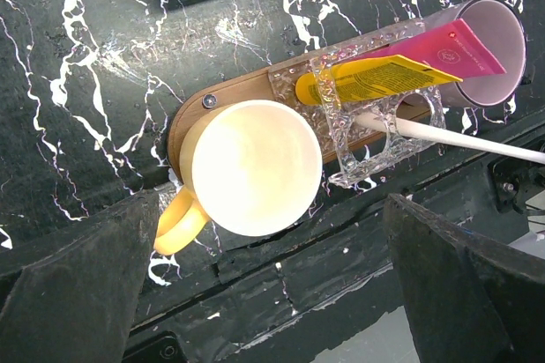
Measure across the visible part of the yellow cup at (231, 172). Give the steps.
True span ≈ 7.4 cm
Edge pixels: (219, 109), (244, 234)
Span in pixels = √((244 - 219)² + (234 - 109)²) = 127 px
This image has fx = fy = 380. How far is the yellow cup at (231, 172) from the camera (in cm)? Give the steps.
Distance = focal length · true span / span in pixels = 380 · 7.4 / 127 = 22.1 cm
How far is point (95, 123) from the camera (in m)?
0.306
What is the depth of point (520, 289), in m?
0.068
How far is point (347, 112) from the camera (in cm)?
27.2
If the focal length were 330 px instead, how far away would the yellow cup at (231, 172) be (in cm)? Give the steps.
Distance = focal length · true span / span in pixels = 330 · 7.4 / 127 = 19.2 cm
